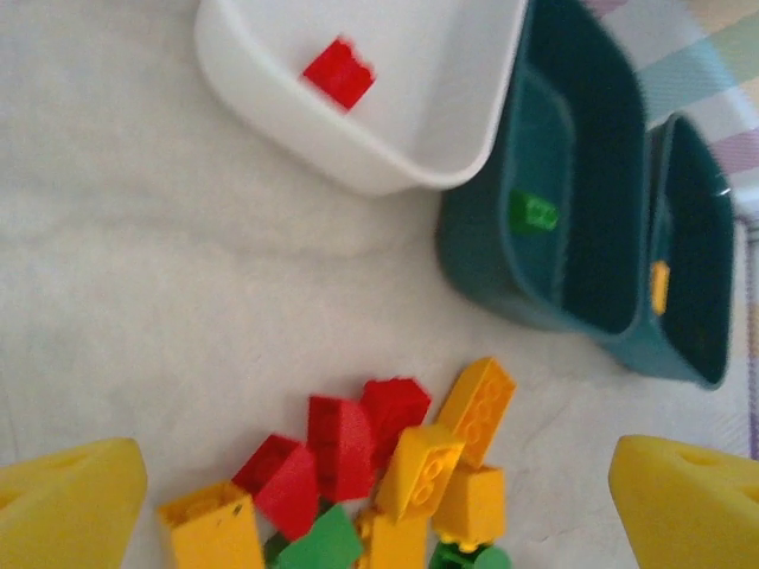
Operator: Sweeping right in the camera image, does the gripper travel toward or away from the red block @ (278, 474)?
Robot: Away from.
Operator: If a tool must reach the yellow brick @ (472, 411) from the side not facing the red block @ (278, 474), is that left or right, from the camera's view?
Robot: Right.
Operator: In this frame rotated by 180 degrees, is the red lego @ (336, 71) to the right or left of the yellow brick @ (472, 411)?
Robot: Right.
